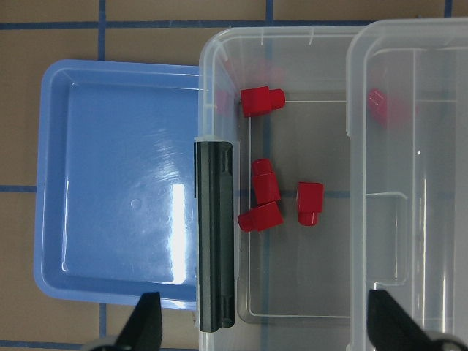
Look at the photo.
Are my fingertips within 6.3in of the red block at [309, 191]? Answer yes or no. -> no
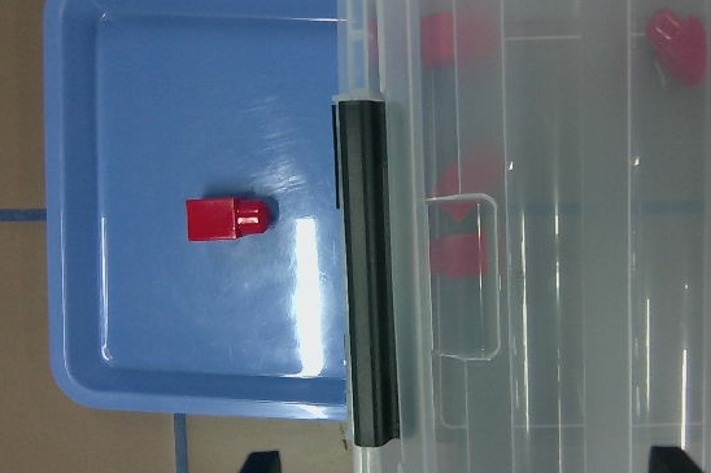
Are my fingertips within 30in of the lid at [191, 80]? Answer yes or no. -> yes
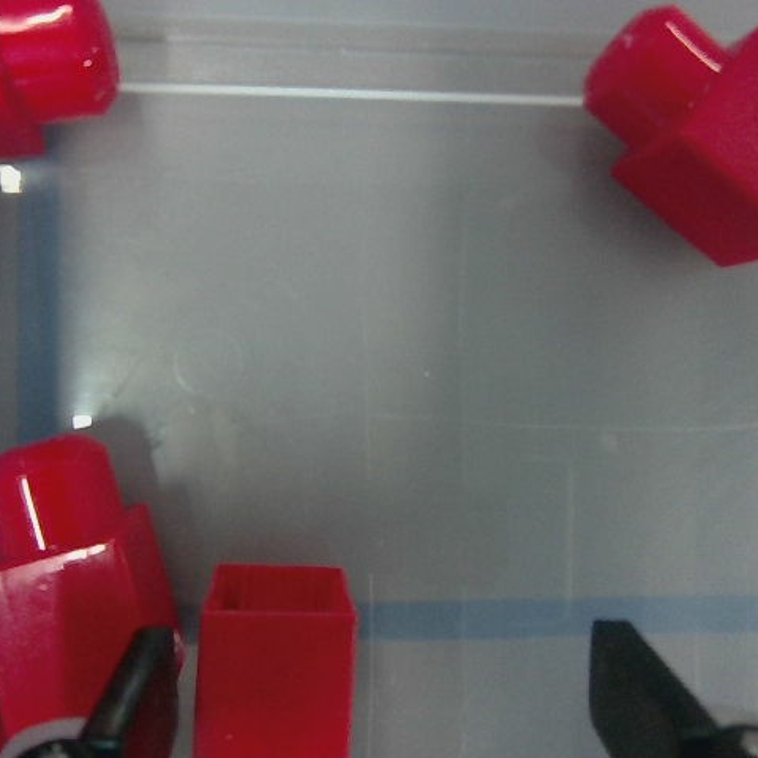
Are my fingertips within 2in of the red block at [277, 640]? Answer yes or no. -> yes
